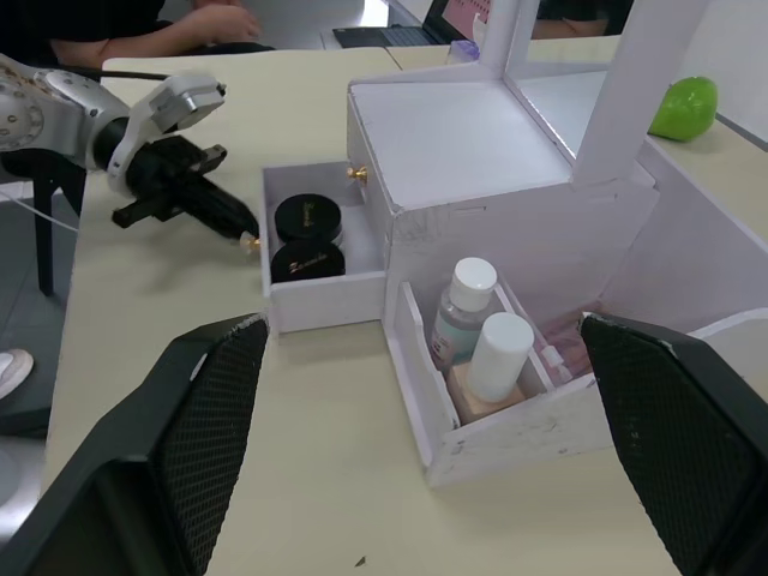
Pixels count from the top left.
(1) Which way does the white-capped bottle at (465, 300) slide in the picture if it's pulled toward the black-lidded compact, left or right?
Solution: left
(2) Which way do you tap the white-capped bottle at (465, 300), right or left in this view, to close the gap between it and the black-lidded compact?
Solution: left
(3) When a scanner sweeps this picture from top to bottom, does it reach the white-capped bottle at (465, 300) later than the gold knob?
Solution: yes
